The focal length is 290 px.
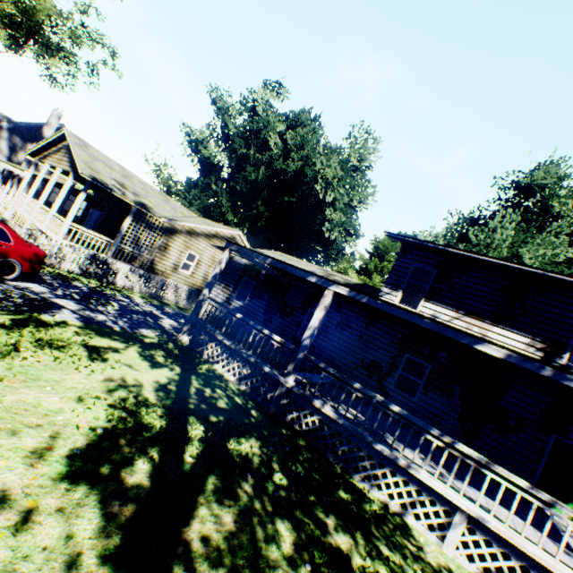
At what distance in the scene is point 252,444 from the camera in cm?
627

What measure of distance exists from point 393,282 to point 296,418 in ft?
24.4

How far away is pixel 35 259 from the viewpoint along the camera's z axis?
9.24 metres

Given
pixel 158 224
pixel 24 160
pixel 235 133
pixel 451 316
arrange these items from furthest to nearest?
pixel 235 133 > pixel 24 160 > pixel 158 224 > pixel 451 316

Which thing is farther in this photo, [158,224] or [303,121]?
[303,121]

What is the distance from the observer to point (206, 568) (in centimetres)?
333

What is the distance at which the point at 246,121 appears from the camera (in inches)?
2076

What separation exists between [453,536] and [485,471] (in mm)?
1497

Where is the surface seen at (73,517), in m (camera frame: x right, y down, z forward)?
(-2.35, 2.56, 3.17)

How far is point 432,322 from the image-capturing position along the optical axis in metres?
7.27

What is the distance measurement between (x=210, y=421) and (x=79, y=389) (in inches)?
105

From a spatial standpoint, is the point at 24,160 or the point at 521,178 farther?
the point at 24,160

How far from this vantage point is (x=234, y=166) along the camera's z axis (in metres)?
51.5

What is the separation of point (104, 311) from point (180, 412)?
635 cm

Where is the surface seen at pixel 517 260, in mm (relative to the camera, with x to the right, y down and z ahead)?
(17065, -1947, 21125)

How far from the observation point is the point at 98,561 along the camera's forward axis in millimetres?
2877

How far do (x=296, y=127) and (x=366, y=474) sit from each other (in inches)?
1947

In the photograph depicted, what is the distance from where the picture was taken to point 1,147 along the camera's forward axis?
33.4 metres

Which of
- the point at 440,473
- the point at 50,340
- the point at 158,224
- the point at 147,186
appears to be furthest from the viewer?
the point at 147,186

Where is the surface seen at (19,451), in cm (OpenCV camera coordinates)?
(-337, 208, 361)

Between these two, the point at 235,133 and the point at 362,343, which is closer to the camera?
the point at 362,343

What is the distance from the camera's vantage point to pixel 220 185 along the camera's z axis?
161 ft

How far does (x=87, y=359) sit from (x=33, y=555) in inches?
180
